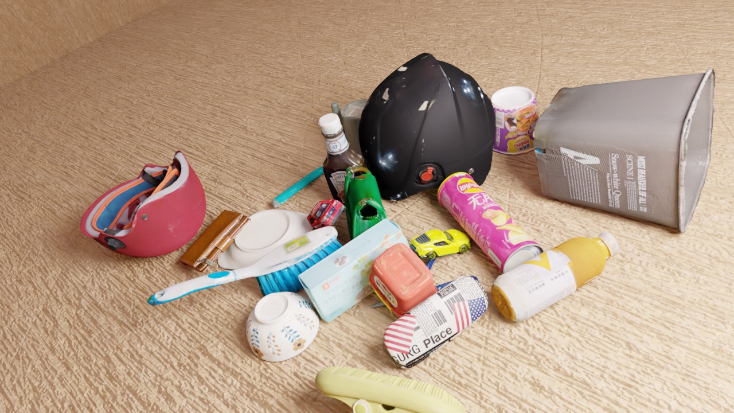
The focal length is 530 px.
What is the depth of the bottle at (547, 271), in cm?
74.0
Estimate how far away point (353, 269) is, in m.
0.80
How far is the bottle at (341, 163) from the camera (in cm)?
95.6
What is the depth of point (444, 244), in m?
0.83
